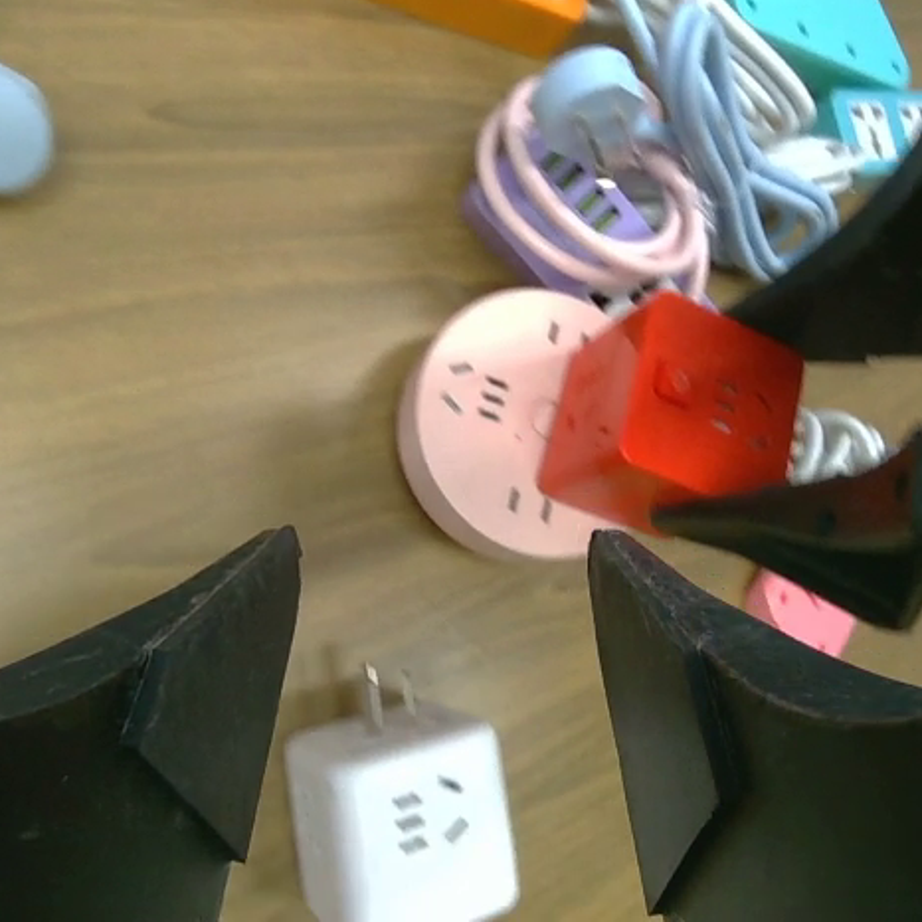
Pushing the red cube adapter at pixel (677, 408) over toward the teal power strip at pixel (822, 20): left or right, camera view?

Right

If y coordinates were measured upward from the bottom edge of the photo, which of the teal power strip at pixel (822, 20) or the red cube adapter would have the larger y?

The teal power strip

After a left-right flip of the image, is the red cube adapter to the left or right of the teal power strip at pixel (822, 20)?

Right

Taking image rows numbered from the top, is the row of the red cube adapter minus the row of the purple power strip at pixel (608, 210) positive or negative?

Positive

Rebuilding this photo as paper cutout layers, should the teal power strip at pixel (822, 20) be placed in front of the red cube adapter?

No

